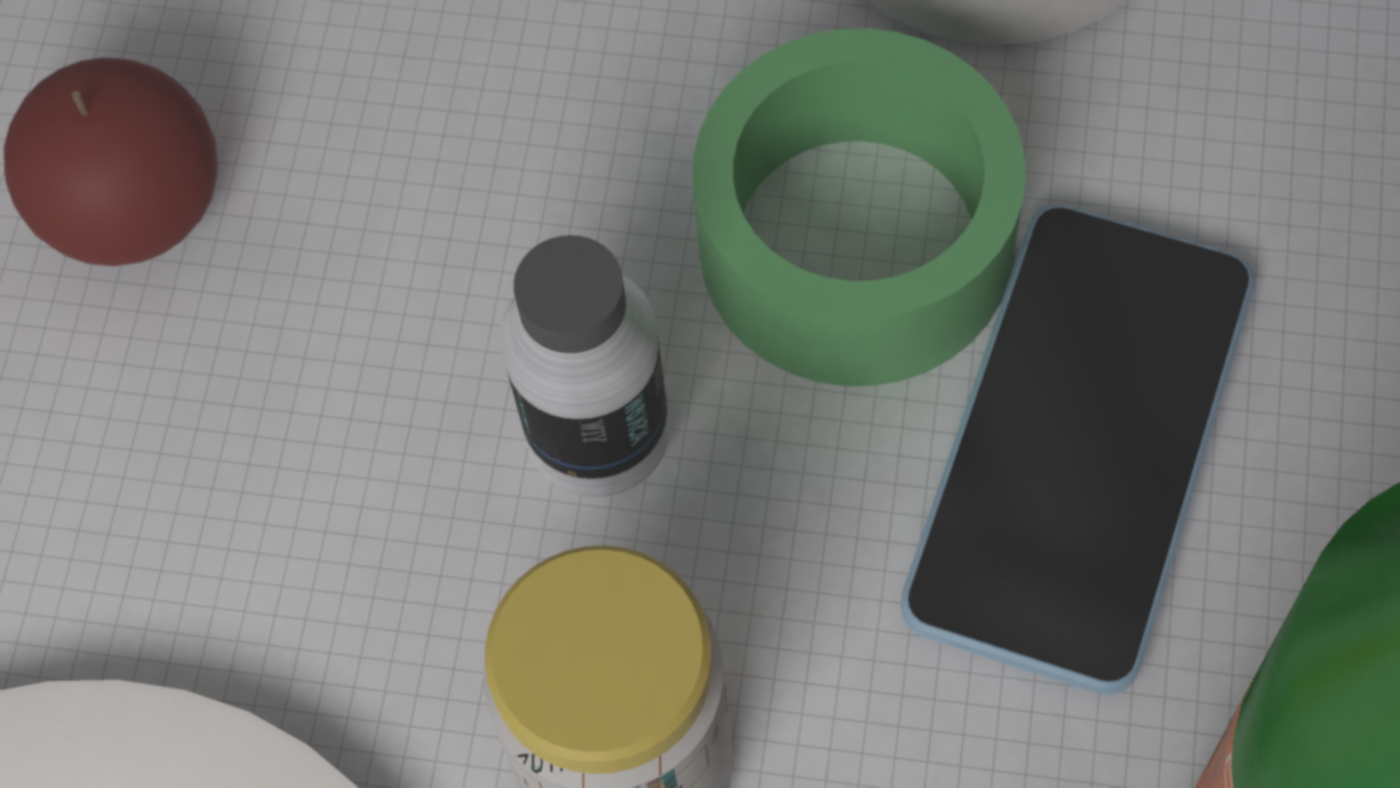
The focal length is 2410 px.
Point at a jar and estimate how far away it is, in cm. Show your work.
Location: (607, 676)
Opposite edges: (484, 666), (722, 666)
Span in the image = 722 - 484 = 238 px
Physical span ≈ 6.2 cm
Distance from the camera = focal length · physical span / span in the image = 2410 · 6.2 / 238 = 62.8 cm
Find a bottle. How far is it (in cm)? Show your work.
Location: (585, 368)
Opposite edges: (510, 384), (659, 347)
Span in the image = √((659 - 510)² + (384 - 347)²) = 154 px
Physical span ≈ 4.3 cm
Distance from the camera = focal length · physical span / span in the image = 2410 · 4.3 / 154 = 67.3 cm
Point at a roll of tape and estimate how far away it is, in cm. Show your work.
Location: (858, 107)
Opposite edges: (859, 29), (859, 385)
Span in the image = 385 - 29 = 356 px
Physical span ≈ 11.0 cm
Distance from the camera = focal length · physical span / span in the image = 2410 · 11.0 / 356 = 74.5 cm
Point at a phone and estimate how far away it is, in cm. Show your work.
Location: (1079, 449)
Opposite edges: (965, 408), (1195, 483)
Span in the image = √((1195 - 965)² + (483 - 408)²) = 242 px
Physical span ≈ 7.2 cm
Distance from the camera = focal length · physical span / span in the image = 2410 · 7.2 / 242 = 71.7 cm
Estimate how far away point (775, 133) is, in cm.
76.4
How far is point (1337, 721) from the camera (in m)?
0.454
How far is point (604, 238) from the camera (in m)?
0.776
